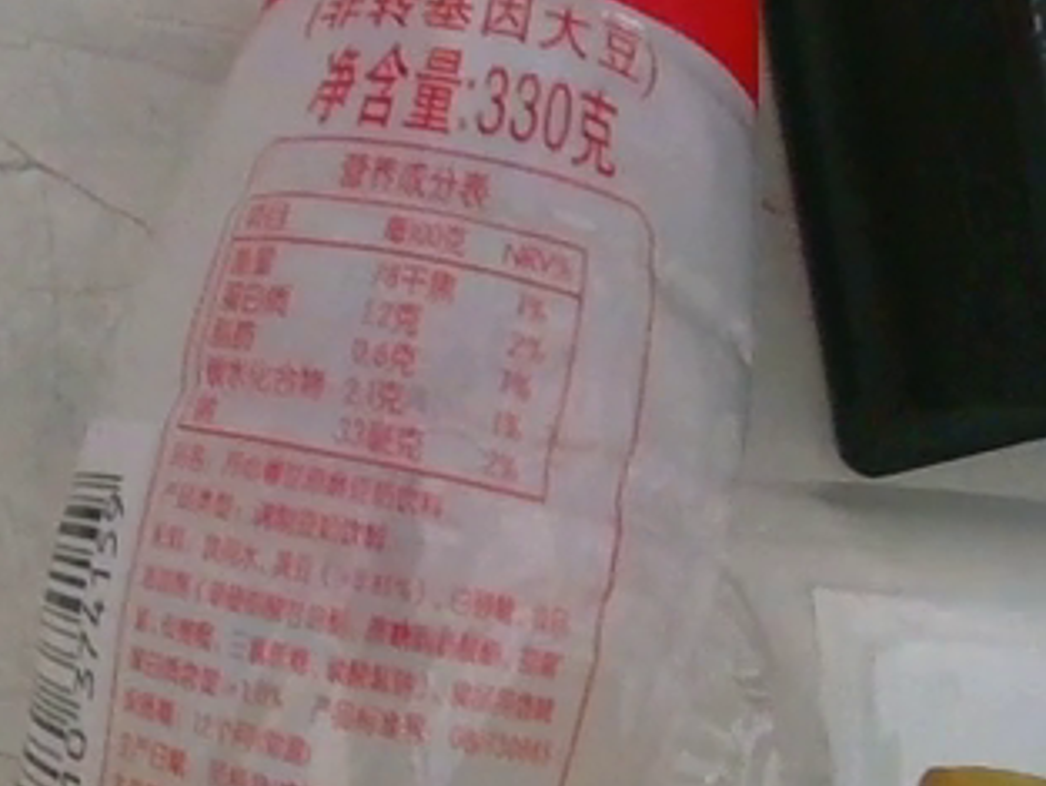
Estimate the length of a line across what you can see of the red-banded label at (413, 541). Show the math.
Actual size ≈ 4.7 cm
Edge pixels: (82, 450), (681, 615)
Size in the image = sqrt((681 - 82)^2 + (615 - 450)^2) = 621 px
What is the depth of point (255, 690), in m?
0.090
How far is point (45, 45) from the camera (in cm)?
13.7
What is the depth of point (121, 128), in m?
0.138
